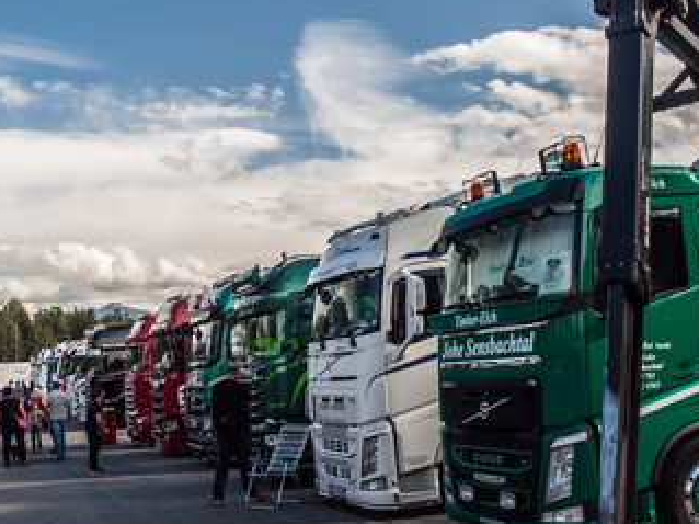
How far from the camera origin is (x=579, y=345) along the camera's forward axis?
6.28m

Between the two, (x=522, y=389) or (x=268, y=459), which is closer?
(x=522, y=389)

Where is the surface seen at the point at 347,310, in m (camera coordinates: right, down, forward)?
(-0.01, 0.58, 10.75)

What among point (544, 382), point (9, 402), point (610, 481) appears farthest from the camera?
point (9, 402)

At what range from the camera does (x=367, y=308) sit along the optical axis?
33.8ft

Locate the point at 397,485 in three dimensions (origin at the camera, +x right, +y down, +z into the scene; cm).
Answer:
(51, 239, 955)

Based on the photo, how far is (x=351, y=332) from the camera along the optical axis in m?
10.3

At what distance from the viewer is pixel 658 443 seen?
20.6 feet

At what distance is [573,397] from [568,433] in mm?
254

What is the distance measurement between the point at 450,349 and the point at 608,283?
3.40 metres

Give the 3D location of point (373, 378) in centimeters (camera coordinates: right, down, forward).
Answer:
(27, 125, 973)

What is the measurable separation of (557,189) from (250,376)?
9.62 m

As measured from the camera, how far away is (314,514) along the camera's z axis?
10.8m

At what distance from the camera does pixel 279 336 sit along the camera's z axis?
15.1 metres

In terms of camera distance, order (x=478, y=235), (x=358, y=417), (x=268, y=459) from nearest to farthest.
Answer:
(x=478, y=235), (x=358, y=417), (x=268, y=459)

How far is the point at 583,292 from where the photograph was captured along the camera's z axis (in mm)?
6310

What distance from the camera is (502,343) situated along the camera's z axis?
6870 mm

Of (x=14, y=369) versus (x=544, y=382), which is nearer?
(x=544, y=382)

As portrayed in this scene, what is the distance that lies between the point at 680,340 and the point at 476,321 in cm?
164

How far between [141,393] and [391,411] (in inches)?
625

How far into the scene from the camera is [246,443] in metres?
11.9

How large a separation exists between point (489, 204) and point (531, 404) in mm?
1772

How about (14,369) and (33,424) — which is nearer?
(33,424)
